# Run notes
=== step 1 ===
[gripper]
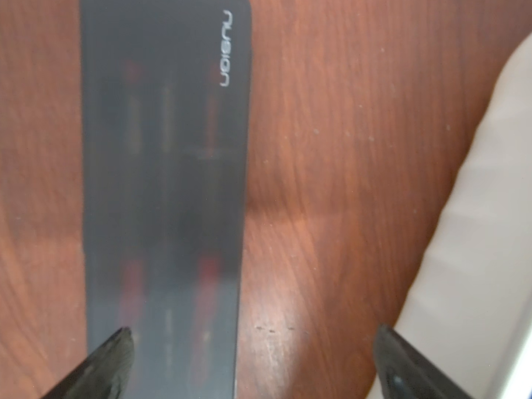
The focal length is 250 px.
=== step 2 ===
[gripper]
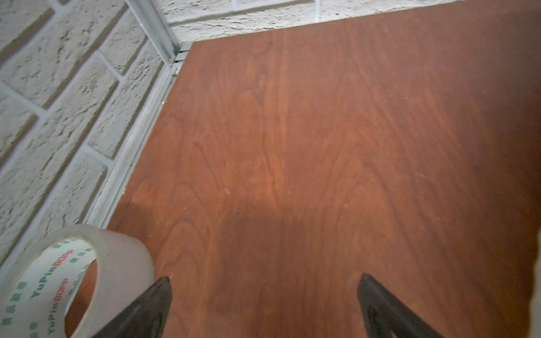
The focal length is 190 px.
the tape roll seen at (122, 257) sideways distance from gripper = left: 115 mm
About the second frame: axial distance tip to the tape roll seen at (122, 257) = 44 mm
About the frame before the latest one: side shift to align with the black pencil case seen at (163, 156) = left: 40 mm
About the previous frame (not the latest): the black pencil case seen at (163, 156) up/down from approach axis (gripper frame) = up: 52 mm
